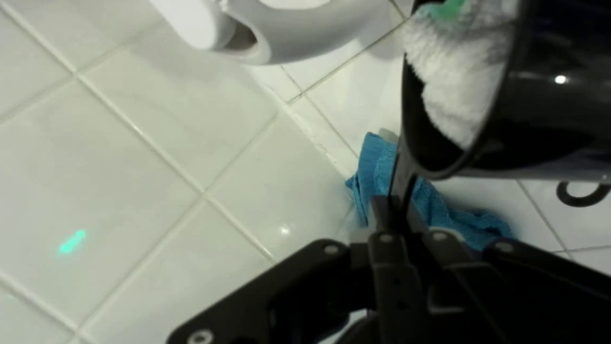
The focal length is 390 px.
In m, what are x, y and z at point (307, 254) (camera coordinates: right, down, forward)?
(0.001, 0.025, 0.117)

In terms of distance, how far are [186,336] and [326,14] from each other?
0.472 ft

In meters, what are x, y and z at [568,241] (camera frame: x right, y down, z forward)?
(0.212, 0.056, 0.307)

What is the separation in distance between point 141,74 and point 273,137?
0.118 m

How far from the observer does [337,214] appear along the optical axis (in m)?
0.380

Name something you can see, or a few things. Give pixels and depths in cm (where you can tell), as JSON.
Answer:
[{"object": "black cup", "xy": [582, 101]}, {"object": "counter", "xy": [137, 202], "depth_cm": 27.0}]

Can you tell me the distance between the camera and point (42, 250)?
228mm

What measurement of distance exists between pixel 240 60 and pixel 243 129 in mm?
175

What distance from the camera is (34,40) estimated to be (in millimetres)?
249

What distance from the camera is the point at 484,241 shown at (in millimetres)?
317

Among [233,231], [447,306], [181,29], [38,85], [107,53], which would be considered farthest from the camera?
[233,231]

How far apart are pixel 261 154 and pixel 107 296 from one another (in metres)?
0.156

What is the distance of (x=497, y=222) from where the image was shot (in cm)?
31.7

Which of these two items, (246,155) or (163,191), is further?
(246,155)

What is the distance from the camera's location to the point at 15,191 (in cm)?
22.6

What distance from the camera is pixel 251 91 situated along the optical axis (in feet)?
1.144

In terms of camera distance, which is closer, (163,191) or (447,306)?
(447,306)

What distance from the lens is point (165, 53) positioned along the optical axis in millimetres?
304
